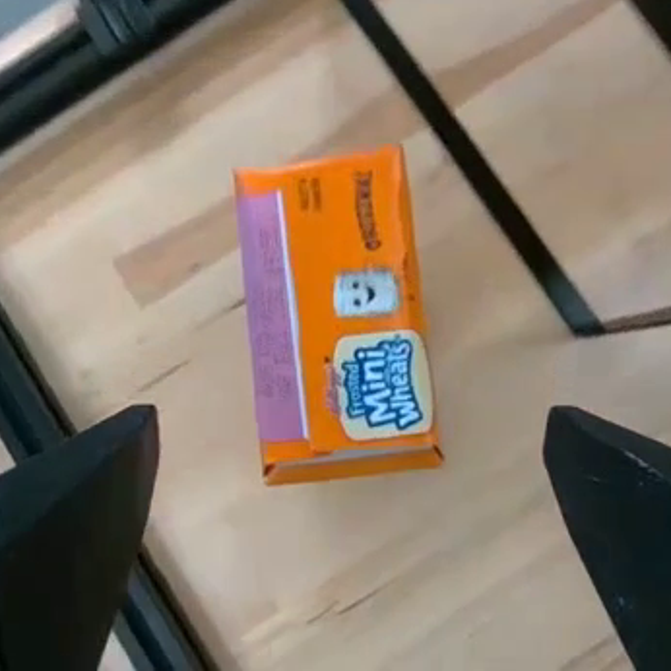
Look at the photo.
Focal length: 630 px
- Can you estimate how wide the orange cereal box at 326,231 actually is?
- 3.8 cm.
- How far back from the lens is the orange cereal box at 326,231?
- 14.0 cm.
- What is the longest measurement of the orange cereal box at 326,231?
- 7.1 cm.
